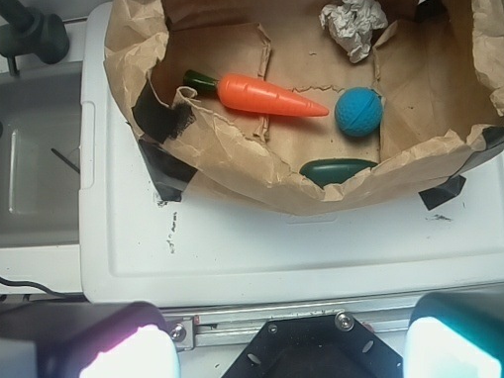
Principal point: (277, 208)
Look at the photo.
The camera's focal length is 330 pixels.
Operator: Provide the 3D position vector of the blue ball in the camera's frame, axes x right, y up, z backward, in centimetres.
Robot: 6.4, 8.0, -25.9
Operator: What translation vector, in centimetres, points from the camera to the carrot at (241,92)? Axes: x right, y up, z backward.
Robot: -3.0, 9.7, -26.9
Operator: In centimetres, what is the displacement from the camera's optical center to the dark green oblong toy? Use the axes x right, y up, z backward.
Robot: 3.7, 3.0, -26.5
